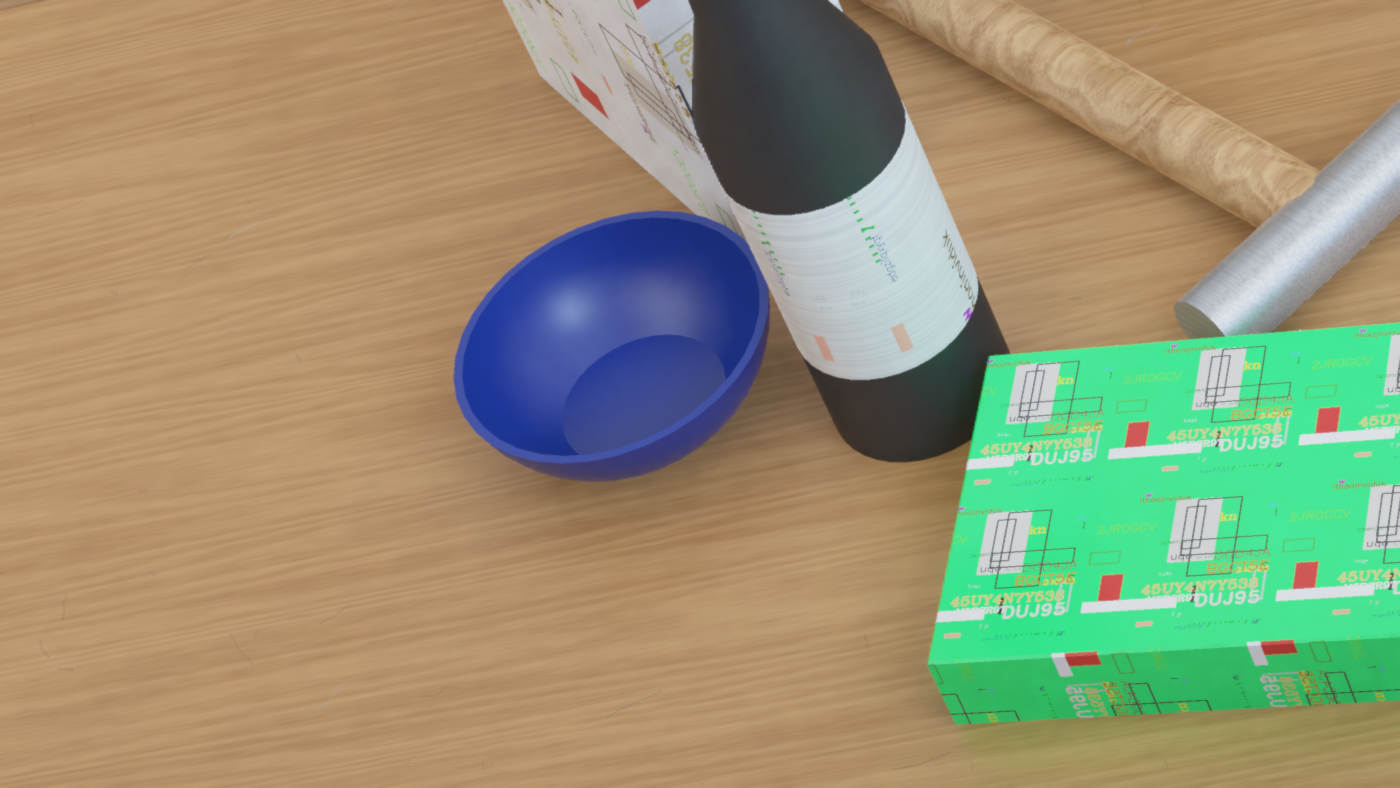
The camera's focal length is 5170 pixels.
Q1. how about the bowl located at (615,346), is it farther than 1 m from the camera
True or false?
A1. true

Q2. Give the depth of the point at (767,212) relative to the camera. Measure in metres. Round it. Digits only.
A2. 1.5

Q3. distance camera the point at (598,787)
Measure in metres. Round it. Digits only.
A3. 1.6

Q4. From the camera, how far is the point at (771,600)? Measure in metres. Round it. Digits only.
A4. 1.6

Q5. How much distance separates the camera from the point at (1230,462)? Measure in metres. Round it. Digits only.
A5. 1.5

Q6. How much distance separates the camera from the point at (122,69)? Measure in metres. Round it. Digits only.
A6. 1.9

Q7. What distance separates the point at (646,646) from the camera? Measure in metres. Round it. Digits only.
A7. 1.6

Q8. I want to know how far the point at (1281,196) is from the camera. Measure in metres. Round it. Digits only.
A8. 1.6

